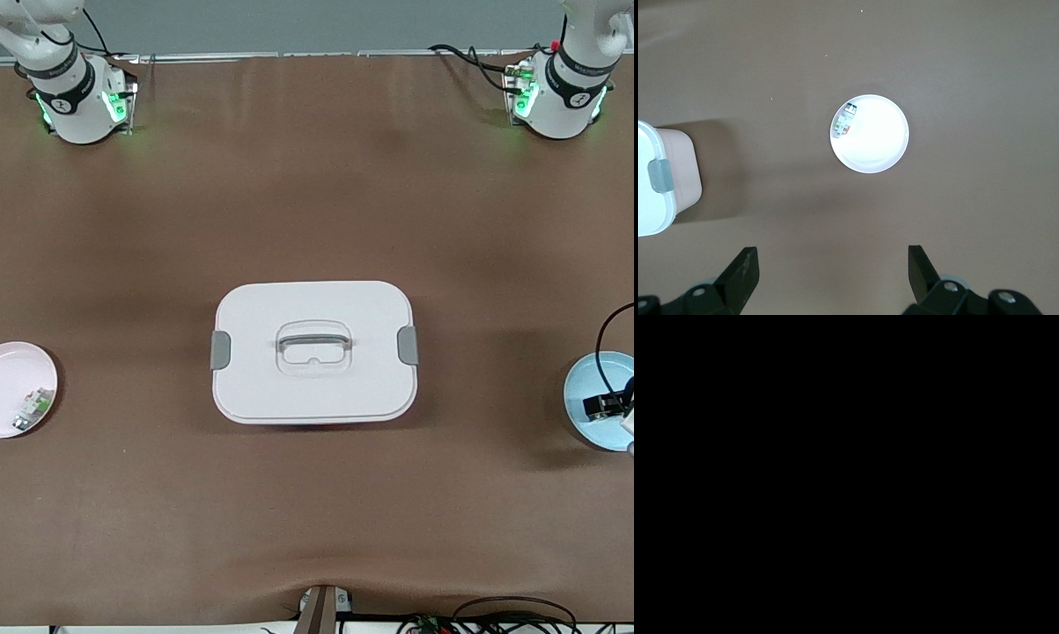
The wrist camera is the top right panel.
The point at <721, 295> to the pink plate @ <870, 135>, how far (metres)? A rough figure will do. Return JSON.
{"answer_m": 0.52}
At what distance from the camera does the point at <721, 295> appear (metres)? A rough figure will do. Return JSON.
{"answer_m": 0.11}
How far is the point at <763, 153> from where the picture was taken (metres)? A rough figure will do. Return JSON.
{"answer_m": 0.64}
